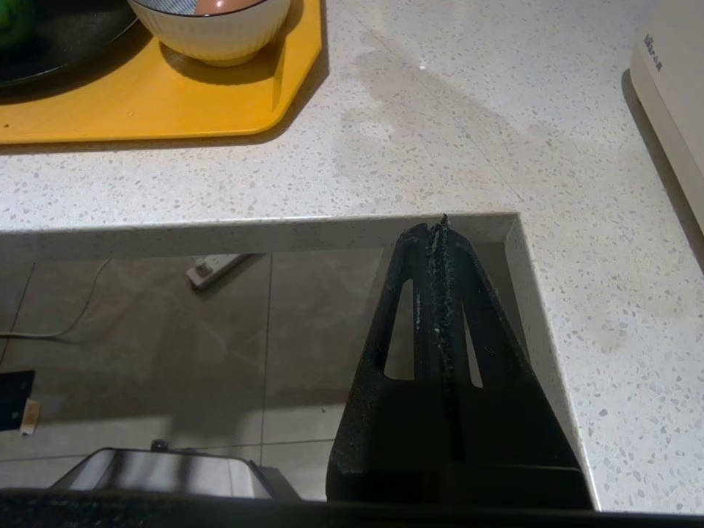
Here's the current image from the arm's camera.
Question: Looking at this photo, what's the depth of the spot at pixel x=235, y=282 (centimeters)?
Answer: I'd estimate 138.8 centimeters.

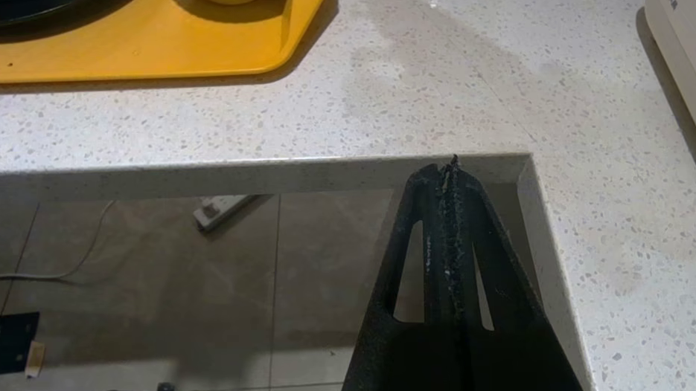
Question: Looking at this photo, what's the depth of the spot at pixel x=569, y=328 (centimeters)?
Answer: I'd estimate 24.4 centimeters.

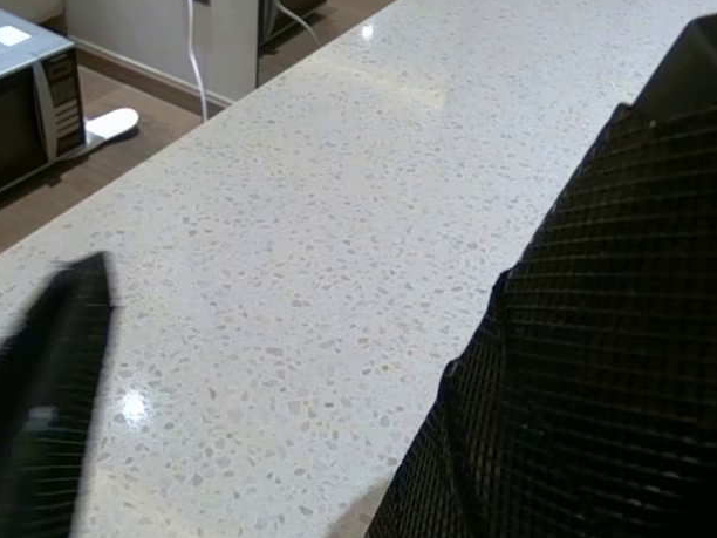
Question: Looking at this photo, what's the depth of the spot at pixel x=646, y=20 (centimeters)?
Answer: I'd estimate 52.8 centimeters.

